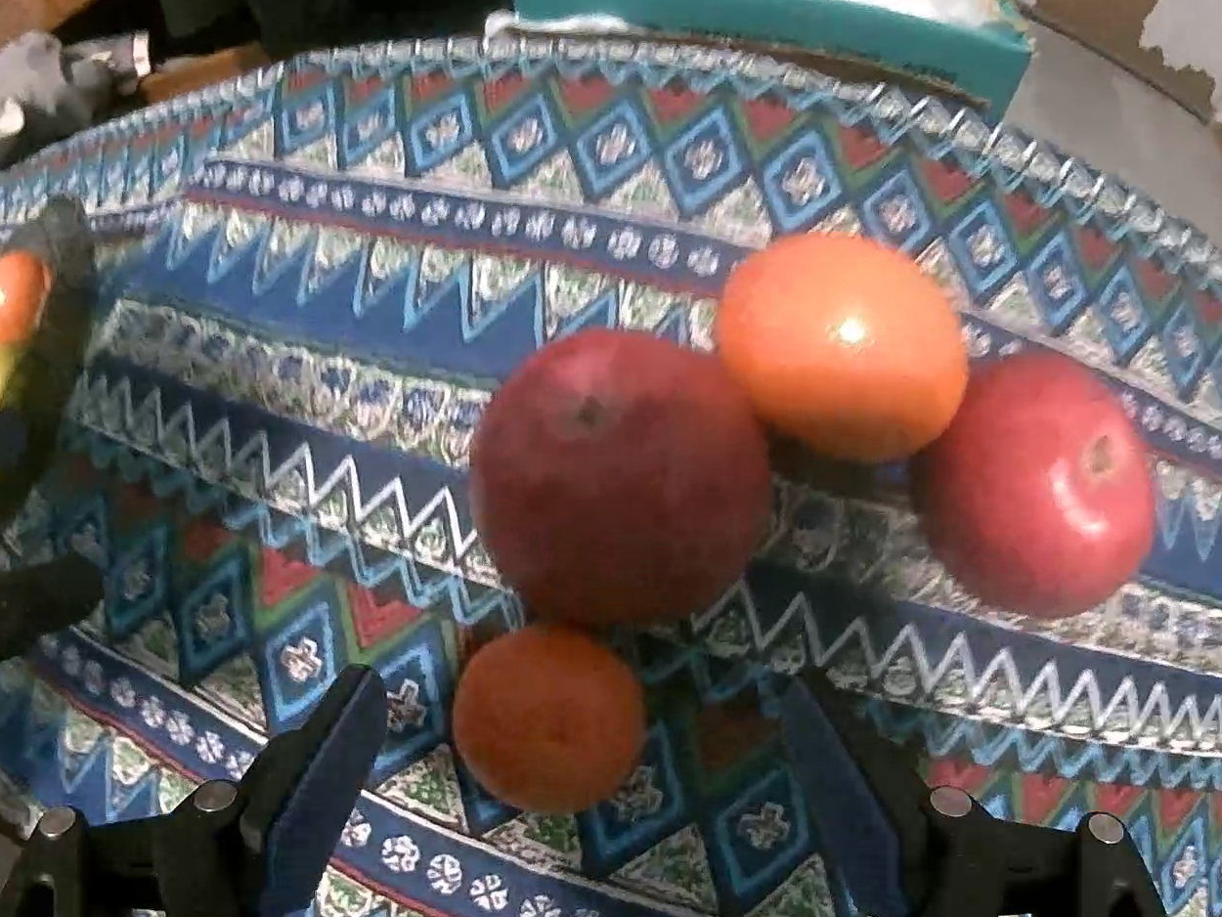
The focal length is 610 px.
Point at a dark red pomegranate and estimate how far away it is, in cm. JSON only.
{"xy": [619, 475], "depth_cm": 11.4}
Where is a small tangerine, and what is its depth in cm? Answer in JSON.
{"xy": [548, 717], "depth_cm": 12.1}
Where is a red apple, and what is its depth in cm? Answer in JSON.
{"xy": [1037, 485], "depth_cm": 11.0}
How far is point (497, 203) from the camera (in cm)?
20.0
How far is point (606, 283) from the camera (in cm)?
19.0
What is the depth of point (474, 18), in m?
0.496
